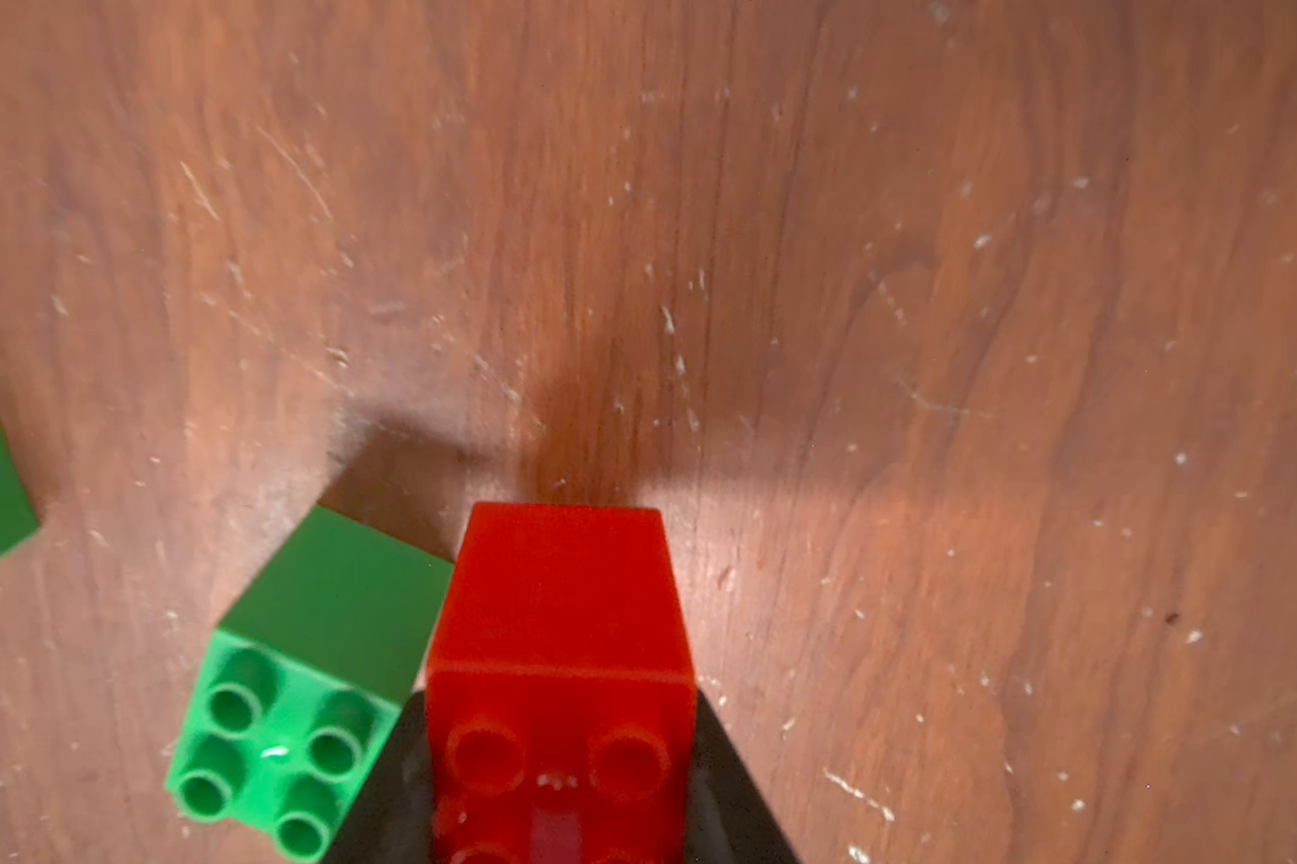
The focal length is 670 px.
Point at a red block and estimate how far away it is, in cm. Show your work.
Location: (563, 689)
Opposite edges: (427, 699), (693, 715)
Size in the image = √((693 - 427)² + (715 - 699)²) = 266 px
Real size ≈ 3.0 cm
Distance from the camera = focal length × real size / size in the image = 670 × 3.0 / 266 = 7.6 cm
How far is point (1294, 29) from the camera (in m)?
0.111
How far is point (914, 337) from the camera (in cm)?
12.5
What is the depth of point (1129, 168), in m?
0.117
